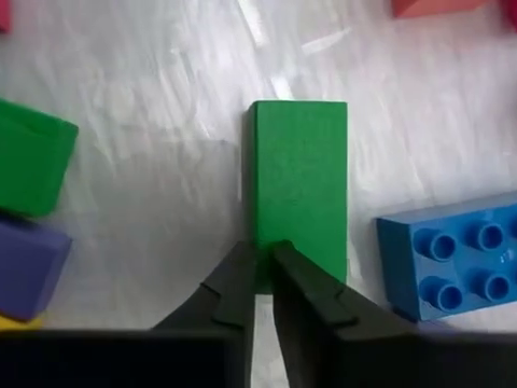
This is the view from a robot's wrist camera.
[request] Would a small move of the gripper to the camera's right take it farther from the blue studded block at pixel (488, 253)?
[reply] No
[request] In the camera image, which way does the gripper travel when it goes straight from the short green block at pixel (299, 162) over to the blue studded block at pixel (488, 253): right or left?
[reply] Right
